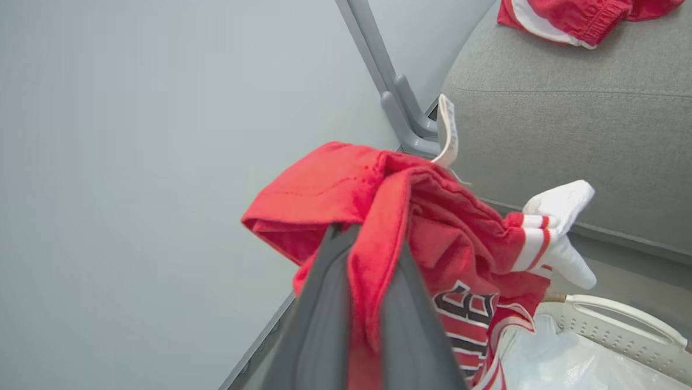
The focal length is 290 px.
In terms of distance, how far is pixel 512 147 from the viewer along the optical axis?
39.2 centimetres

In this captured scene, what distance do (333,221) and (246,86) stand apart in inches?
18.09

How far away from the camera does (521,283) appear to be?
0.201m

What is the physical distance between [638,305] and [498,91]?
405mm

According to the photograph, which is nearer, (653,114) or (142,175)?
(653,114)

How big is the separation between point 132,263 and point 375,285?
49.1 cm

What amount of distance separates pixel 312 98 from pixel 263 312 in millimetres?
457

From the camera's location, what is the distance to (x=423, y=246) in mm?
117

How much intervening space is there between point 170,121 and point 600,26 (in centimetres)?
54.8

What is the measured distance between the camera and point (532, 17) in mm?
340

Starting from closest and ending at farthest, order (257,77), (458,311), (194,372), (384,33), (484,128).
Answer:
(458,311), (484,128), (257,77), (194,372), (384,33)

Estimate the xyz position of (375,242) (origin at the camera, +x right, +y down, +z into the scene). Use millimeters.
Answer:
(8, 13, 77)

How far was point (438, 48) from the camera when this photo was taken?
79.6 cm

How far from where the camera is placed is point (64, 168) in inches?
13.82

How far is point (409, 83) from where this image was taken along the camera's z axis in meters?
0.740

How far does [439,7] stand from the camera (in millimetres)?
755

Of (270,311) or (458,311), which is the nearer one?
(458,311)

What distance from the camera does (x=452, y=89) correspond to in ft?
1.445

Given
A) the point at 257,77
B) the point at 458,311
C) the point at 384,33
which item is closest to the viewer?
the point at 458,311

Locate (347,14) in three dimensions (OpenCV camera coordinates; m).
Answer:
(0.004, -0.374, 0.572)

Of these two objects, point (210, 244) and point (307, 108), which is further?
point (307, 108)

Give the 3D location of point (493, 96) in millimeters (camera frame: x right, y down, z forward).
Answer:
(205, -137, 383)

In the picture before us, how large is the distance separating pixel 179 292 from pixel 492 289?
0.497 m
